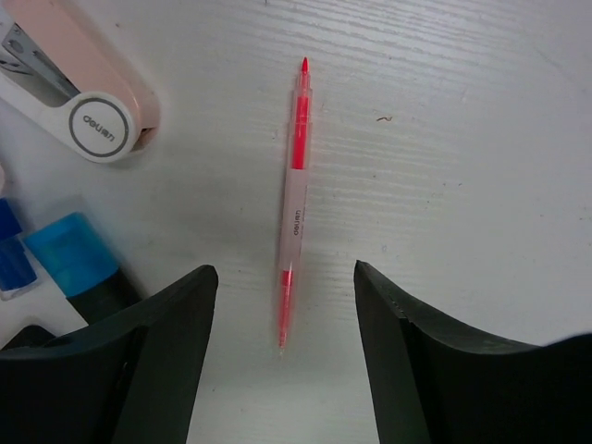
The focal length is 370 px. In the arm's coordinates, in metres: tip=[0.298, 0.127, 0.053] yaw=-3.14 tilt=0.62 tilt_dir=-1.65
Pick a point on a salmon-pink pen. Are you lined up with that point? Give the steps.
Salmon-pink pen: pixel (297, 175)
Going straight down, the gripper lands at: (283, 248)
Error right in the picture ≈ 0.007 m
Error up in the picture ≈ 0.036 m
Picture right, in the arm's axes = (cos(yaw), sin(yaw)) = (cos(-3.14), sin(-3.14)) = (-1.000, -0.002)
Picture up, in the arm's axes = (-sin(yaw), cos(yaw)) = (0.002, -1.000)
Move = error right * picture right + error up * picture up = 0.007 * (-1.000, -0.002) + 0.036 * (0.002, -1.000) = (-0.007, -0.036) m
New position = tip + move = (0.298, 0.127) + (-0.007, -0.036) = (0.291, 0.091) m
Length of the move = sqrt((-0.007)^2 + (-0.036)^2) = 0.037 m
Lined up (within 0.02 m)? 0.037 >= 0.02, so no
